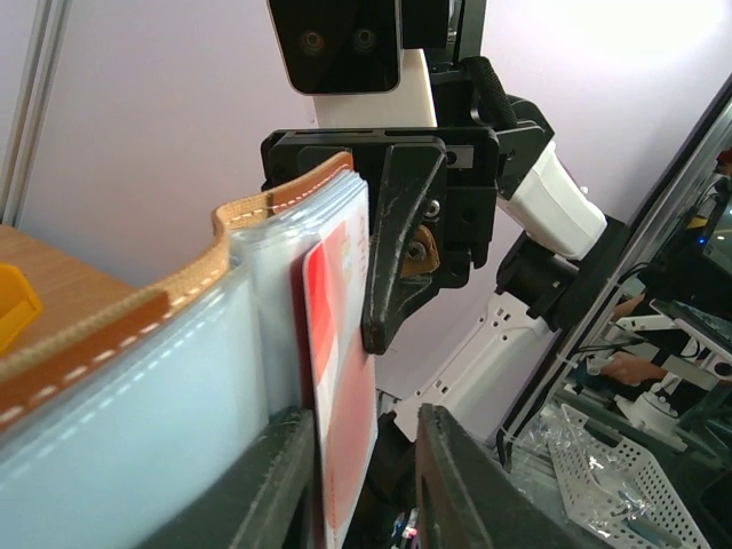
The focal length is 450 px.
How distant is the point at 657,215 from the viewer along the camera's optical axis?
691 millimetres

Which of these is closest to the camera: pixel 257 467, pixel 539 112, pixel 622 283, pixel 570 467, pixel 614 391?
pixel 257 467

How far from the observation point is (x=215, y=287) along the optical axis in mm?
66

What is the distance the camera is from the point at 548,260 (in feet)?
1.50

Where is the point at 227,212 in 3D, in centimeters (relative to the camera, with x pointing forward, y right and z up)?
(7.9, -2.4, 1.0)

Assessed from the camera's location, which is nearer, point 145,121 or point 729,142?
point 729,142

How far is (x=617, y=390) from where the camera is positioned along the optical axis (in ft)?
4.35

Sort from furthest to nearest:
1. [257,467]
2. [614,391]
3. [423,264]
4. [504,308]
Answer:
[614,391]
[504,308]
[423,264]
[257,467]

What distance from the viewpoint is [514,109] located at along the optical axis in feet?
0.90

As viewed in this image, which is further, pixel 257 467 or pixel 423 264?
pixel 423 264

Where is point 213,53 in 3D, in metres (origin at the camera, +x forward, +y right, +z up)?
(0.710, -0.238, 0.348)

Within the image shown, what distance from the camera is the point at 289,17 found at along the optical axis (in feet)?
0.47

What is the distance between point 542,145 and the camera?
28.4 cm

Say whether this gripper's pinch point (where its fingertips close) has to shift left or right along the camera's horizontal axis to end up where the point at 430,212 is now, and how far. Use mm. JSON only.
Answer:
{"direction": "right", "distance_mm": 25}

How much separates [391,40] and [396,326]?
9.5 cm

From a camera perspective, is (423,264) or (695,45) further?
(695,45)

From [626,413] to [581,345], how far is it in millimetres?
687

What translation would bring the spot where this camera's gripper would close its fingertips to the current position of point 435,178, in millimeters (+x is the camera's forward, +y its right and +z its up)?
(63, 25, 66)

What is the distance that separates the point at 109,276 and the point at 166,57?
385 millimetres

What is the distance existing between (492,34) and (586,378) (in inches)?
42.29

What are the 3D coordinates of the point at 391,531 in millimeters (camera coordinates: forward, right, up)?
(520, 34, -304)

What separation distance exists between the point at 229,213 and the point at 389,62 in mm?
103

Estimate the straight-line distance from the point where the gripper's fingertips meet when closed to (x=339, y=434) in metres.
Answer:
0.01

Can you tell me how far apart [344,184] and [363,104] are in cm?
7.8

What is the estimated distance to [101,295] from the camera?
727 mm

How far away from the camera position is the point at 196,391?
0.203 feet

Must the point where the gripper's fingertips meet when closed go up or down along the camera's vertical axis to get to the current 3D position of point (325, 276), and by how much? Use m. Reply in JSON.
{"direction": "up", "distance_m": 0.033}
